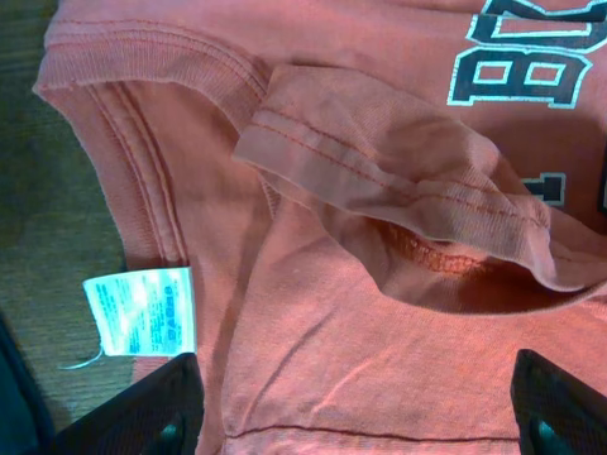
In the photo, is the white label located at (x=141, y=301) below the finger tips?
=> No.
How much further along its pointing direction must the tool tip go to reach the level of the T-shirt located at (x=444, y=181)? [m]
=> Around 0.033 m forward.
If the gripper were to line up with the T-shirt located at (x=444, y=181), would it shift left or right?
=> right
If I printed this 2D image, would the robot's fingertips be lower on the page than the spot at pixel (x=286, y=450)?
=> No.
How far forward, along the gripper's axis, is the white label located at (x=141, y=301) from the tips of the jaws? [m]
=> Close to 0.051 m.
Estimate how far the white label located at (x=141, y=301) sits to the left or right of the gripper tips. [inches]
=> Probably 3.1 in left.
